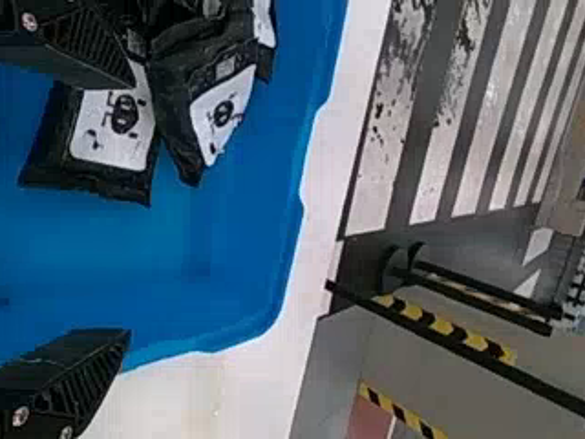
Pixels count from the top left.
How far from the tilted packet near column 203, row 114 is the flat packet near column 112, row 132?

About 0.06 m.

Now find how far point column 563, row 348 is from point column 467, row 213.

About 1.38 m, straight-line.

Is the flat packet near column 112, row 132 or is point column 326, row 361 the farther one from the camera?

That's point column 326, row 361.

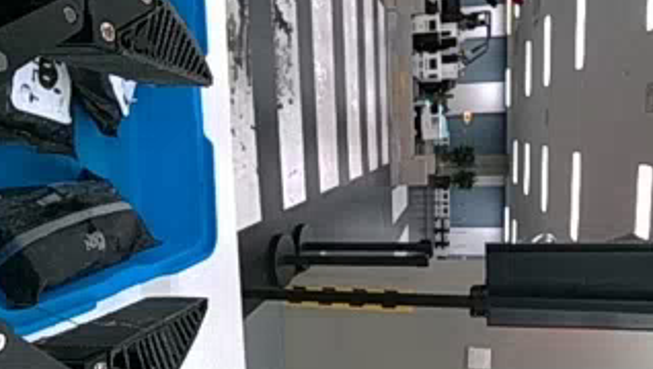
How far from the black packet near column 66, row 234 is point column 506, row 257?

About 1.63 m.

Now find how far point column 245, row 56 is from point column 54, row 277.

About 2.17 m, straight-line.

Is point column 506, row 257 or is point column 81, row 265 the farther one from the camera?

That's point column 506, row 257.

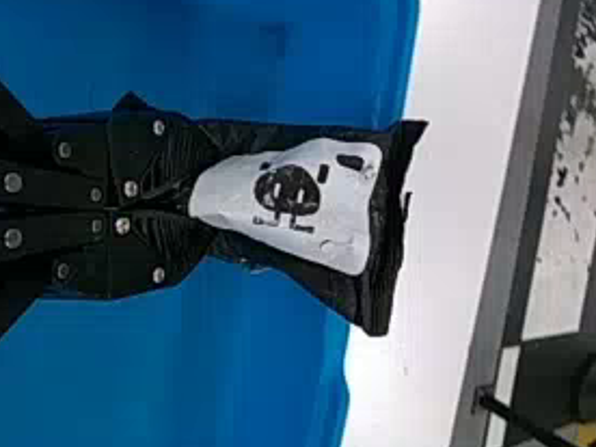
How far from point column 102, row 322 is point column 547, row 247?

About 1.76 m.

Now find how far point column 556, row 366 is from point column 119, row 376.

About 2.04 m, straight-line.

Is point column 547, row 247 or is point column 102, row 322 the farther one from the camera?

That's point column 547, row 247.

